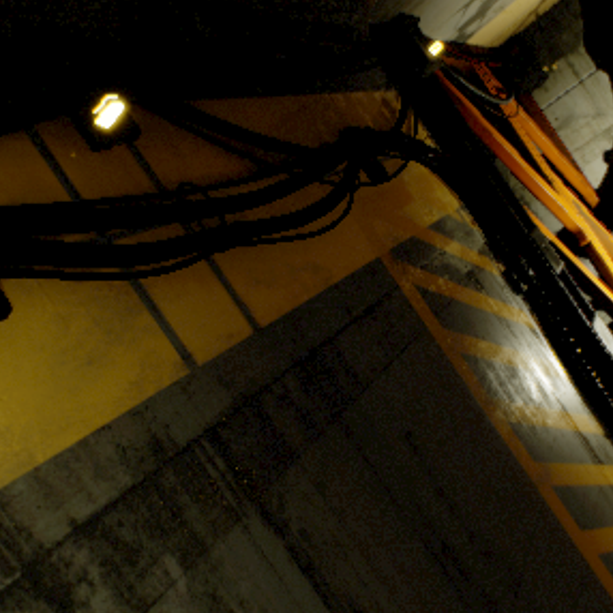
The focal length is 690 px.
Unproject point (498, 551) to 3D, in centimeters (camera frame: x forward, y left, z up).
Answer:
(321, -92, -117)

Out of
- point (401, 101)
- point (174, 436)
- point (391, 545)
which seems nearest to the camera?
point (174, 436)

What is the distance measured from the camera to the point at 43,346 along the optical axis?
202cm

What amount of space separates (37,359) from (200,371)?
0.59 metres

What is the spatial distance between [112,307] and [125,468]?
55cm

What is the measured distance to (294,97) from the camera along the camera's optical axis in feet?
13.6

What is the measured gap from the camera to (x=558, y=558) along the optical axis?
11.8 feet

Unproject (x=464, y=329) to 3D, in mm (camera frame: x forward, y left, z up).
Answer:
(4234, -987, -145)

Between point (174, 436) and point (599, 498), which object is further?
point (599, 498)

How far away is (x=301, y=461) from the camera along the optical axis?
8.35 ft

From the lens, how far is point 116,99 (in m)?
2.57

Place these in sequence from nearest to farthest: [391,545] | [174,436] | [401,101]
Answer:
[174,436], [391,545], [401,101]

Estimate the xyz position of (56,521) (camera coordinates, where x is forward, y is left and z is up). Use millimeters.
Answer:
(1772, 636, -554)

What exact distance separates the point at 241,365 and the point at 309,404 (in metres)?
0.36

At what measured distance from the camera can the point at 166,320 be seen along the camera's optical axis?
2420 mm

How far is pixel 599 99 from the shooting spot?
33.9ft

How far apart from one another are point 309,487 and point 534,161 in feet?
23.5

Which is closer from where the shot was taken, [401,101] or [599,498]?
[599,498]

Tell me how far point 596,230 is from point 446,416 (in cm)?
695

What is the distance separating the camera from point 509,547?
130 inches

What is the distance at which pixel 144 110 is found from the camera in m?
2.97

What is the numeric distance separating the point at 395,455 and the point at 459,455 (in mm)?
562
